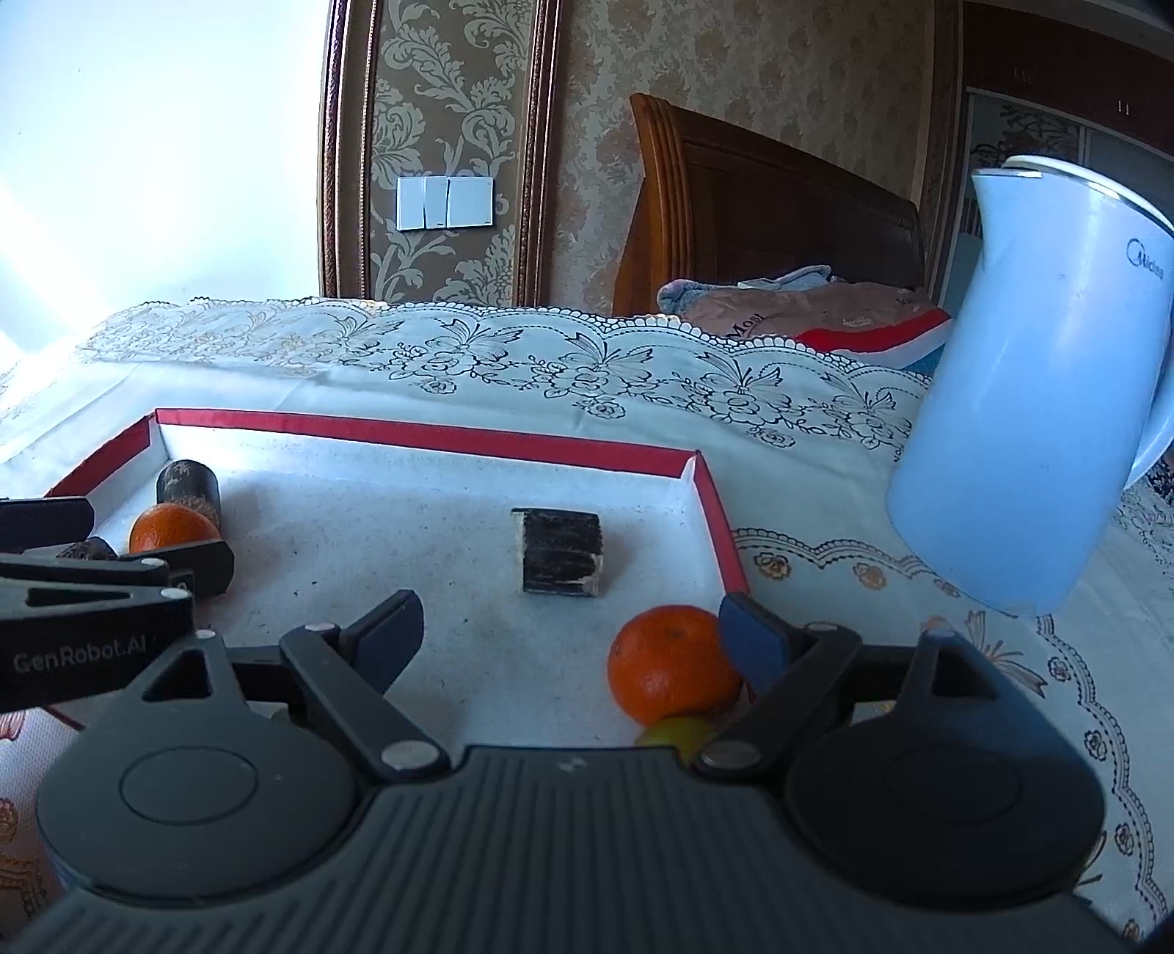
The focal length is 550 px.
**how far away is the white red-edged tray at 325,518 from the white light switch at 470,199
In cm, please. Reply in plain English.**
Just about 76.9 centimetres.

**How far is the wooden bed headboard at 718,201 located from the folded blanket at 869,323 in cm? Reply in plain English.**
Estimated: 47.9 centimetres.

